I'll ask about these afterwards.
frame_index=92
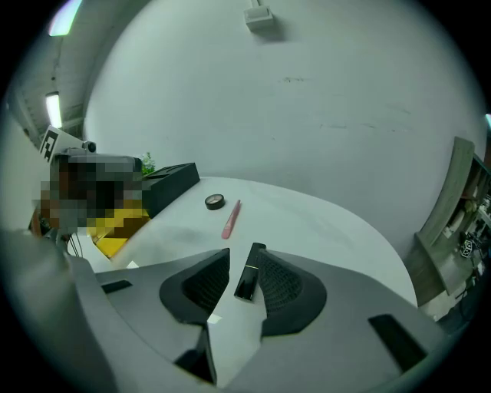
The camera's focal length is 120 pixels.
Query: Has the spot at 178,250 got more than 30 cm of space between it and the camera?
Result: nope
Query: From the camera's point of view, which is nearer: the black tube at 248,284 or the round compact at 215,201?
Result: the black tube
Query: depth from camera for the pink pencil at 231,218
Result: approximately 23.3 cm
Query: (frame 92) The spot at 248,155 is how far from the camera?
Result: approximately 42.7 cm
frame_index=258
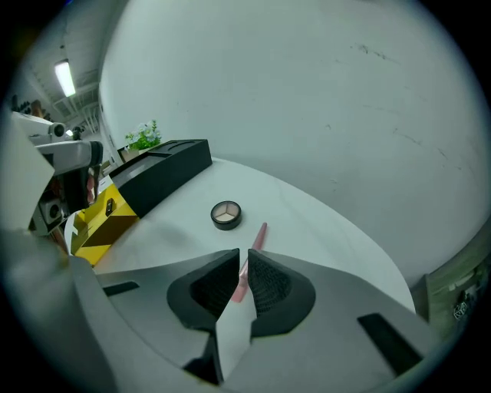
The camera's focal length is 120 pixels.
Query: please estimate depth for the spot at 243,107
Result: approximately 27.0 cm
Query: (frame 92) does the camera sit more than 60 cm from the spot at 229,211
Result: nope
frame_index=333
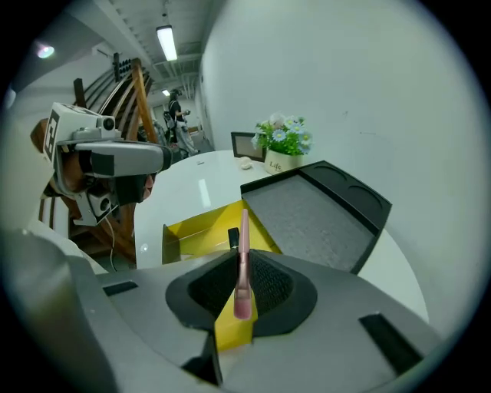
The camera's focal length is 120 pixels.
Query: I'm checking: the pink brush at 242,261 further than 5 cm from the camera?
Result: yep
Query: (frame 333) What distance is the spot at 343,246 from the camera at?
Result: approximately 12.2 cm
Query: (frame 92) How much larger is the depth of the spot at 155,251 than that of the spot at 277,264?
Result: approximately 10.0 cm
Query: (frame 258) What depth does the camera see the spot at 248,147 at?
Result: approximately 33.6 cm
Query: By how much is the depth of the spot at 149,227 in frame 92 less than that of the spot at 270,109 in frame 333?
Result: 26.9 cm
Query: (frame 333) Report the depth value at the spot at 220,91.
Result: approximately 111.1 cm
